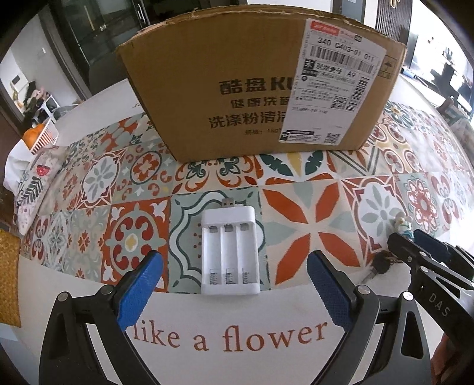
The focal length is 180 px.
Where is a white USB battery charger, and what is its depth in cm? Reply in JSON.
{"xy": [229, 227], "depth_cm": 15.8}
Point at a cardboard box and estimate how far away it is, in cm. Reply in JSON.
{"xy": [213, 76], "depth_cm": 10.9}
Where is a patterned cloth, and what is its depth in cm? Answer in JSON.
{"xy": [121, 199], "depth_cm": 19.8}
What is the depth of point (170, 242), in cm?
16.6
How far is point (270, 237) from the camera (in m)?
0.158
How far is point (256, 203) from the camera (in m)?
0.174
